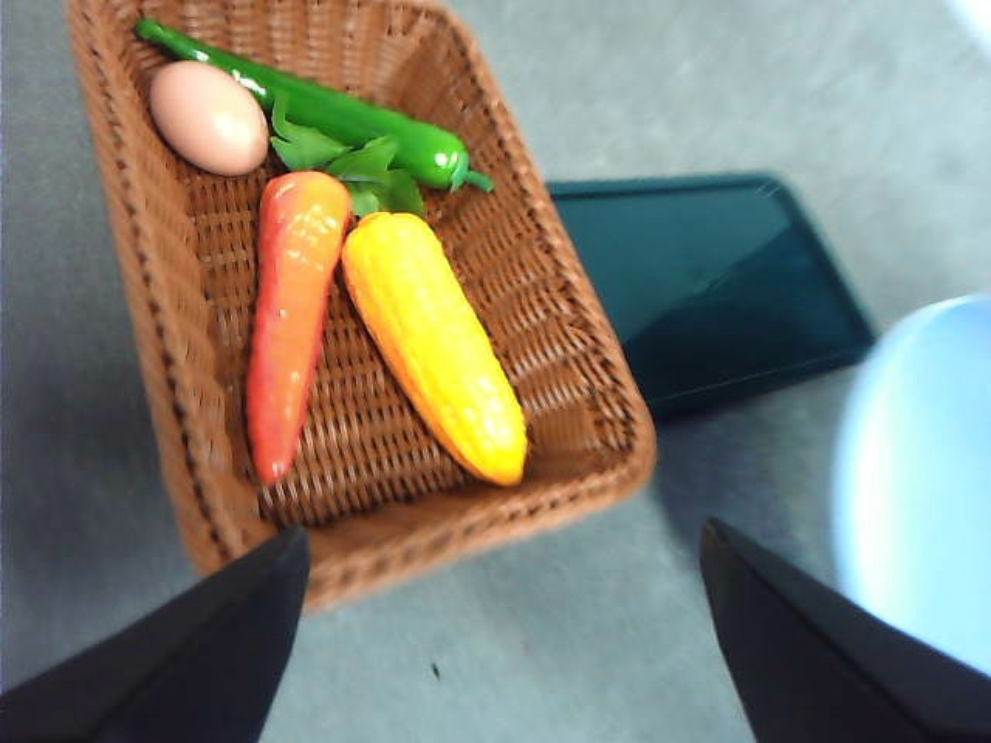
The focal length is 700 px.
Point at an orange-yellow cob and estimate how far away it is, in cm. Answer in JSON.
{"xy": [432, 342], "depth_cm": 30.7}
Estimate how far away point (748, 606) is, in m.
0.101
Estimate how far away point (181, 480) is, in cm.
23.7
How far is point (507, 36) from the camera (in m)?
0.515
